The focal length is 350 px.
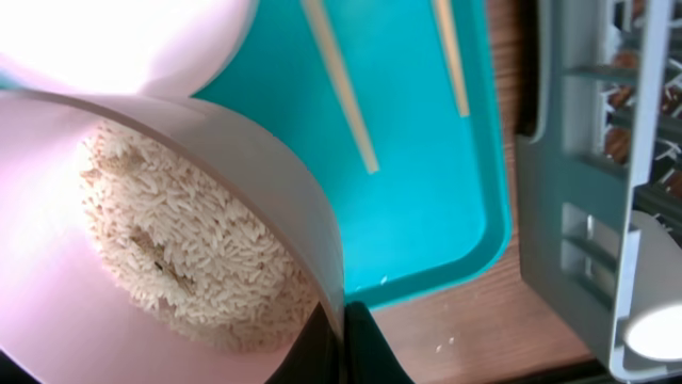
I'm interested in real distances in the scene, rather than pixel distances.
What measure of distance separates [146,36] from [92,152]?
14.7 cm

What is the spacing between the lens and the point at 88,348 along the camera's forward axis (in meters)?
0.115

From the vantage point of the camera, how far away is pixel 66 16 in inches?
8.12

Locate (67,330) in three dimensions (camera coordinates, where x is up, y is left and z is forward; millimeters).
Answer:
(-45, 90, 113)

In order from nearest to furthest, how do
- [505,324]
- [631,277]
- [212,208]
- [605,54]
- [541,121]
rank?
1. [212,208]
2. [605,54]
3. [631,277]
4. [541,121]
5. [505,324]

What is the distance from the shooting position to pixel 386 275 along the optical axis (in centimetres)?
31.2

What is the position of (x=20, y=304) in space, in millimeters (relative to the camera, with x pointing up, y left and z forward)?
(-35, 102, 109)

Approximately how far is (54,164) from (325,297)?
0.301ft

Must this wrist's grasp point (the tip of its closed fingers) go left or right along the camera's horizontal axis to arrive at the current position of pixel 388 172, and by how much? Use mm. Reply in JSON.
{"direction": "right", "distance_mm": 37}

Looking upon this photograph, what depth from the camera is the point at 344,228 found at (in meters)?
0.287

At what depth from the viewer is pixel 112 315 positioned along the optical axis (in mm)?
119

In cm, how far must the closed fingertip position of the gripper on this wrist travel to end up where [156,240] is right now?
6.4

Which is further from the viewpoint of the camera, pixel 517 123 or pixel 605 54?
pixel 517 123

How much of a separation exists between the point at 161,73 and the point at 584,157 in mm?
270

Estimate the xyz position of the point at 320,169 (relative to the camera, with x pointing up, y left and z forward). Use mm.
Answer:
(18, 17, 264)

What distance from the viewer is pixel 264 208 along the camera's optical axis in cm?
7.1

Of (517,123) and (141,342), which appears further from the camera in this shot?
(517,123)

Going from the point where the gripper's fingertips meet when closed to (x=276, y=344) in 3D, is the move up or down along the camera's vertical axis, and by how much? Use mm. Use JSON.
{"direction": "down", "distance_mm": 19}

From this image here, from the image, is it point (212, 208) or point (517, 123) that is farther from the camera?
point (517, 123)

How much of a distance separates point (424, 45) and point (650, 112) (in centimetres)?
13.0

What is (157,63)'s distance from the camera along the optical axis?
0.726 feet

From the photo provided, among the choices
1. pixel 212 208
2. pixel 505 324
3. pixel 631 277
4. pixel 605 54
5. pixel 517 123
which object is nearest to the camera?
pixel 212 208

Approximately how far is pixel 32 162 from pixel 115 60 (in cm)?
15.2

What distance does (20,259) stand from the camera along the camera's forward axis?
0.352 feet

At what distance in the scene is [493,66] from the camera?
0.796ft

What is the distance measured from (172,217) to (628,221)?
0.220 meters

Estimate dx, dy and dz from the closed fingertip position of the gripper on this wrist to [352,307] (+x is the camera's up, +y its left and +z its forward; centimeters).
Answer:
(0.5, -0.3, -0.9)
